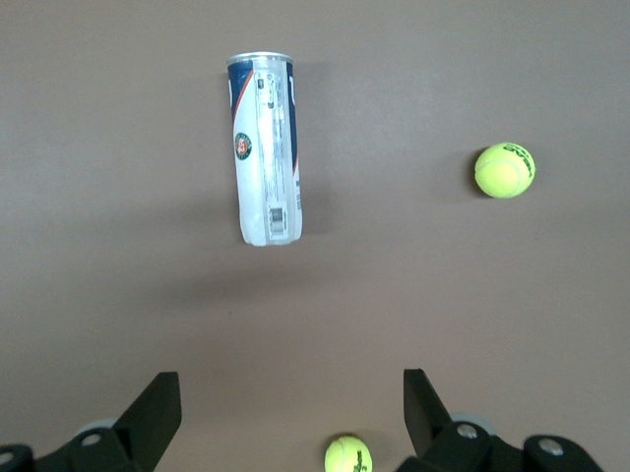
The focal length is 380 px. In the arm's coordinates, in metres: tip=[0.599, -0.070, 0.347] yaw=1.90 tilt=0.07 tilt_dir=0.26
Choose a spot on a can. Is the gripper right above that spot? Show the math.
Can: at (261, 76)
Going straight down, the gripper lands at: (307, 233)
Gap right in the picture ≈ -0.044 m
Gap up in the picture ≈ 0.184 m
Picture right, in the arm's axes = (cos(yaw), sin(yaw)) = (cos(1.90), sin(1.90)) = (-0.323, 0.946)
Picture up, in the arm's axes = (-sin(yaw), cos(yaw)) = (-0.946, -0.323)
Move = gap right × picture right + gap up × picture up = -0.044 × (-0.323, 0.946) + 0.184 × (-0.946, -0.323) = (-0.160, -0.101) m
Goal = tip + move = (0.599, -0.070) + (-0.160, -0.101) = (0.439, -0.171) m
Distance to move = √((-0.160)² + (-0.101)²) = 0.189 m
Lined up (within 0.02 m)? 0.189 ≥ 0.02, so no
